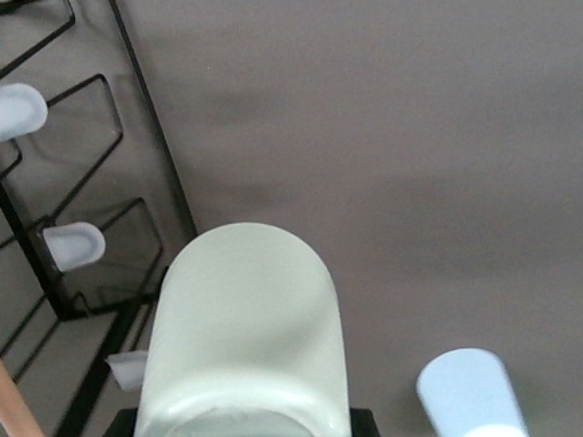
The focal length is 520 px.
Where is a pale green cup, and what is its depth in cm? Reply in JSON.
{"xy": [241, 384], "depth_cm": 12.6}
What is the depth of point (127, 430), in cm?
14.3
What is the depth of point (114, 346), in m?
0.384
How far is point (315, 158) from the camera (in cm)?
37.0
